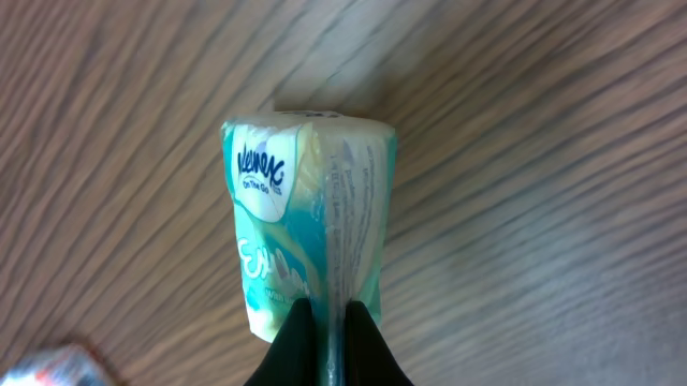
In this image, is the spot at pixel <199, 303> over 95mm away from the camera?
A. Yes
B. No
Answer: A. Yes
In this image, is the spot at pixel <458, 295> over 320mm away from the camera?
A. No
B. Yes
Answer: A. No
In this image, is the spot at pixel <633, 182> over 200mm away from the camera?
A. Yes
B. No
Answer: B. No
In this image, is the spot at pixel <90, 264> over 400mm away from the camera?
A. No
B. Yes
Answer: A. No
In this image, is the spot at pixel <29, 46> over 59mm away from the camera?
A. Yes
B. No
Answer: A. Yes
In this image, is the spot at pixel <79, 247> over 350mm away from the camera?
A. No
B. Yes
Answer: A. No
